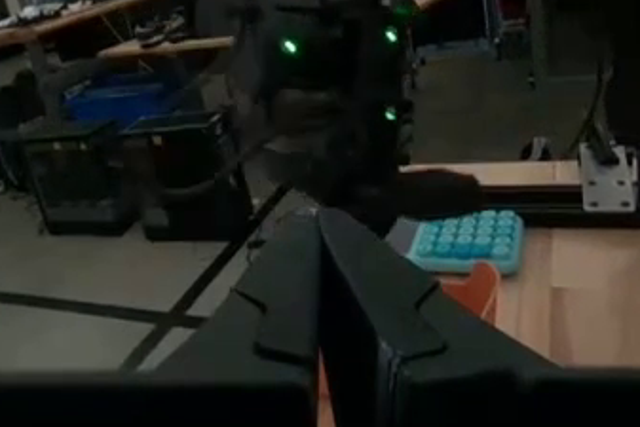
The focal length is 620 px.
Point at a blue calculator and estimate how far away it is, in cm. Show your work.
Location: (475, 238)
Edges: (414, 242), (521, 242)
Apparent size = 521 - 414 = 107 px
Real size ≈ 10.9 cm
Distance = focal length * real size / apparent size = 620 * 10.9 / 107 = 63.2 cm
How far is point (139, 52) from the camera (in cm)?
318.5
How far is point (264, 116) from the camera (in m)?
0.42
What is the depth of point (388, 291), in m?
0.07
